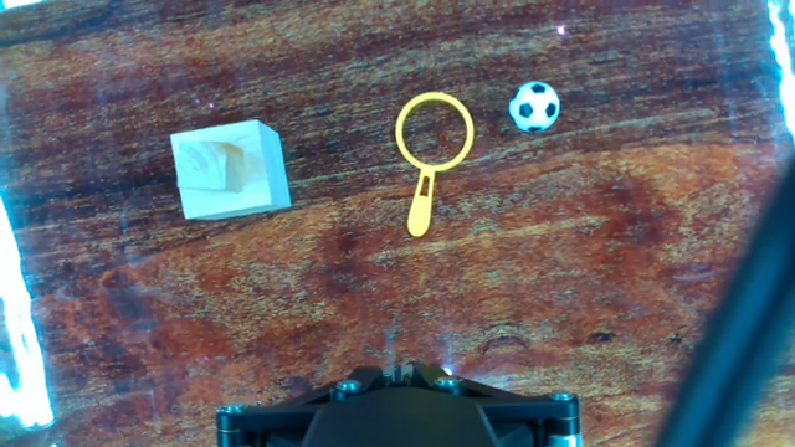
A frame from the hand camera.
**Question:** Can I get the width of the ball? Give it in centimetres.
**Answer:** 3.5

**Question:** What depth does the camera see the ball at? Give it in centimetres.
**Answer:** 38.7

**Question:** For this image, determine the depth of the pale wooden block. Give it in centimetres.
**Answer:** 34.8

